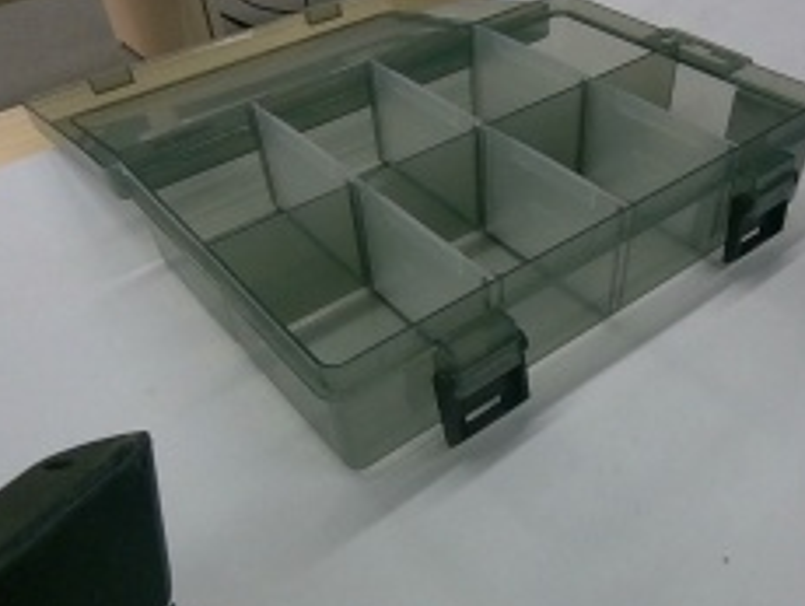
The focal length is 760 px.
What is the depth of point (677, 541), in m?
0.19
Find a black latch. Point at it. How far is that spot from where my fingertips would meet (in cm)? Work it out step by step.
Where the fingertips would meet: pixel (541, 447), depth ≈ 11.2 cm
Black latch: pixel (481, 380), depth ≈ 19.3 cm
Ahead = object depth − fingertip depth = 19.3 − 11.2 = 8.1 cm
Right of the fingertips ≈ -0.7 cm
Down from the fingertips ≈ -1.2 cm
Straight-line distance = √(ahead² + right² + down²) = √(8.1² + (-0.7)² + (-1.2)²) = 8.2 cm
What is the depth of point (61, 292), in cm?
25.8
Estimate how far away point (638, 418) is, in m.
0.21
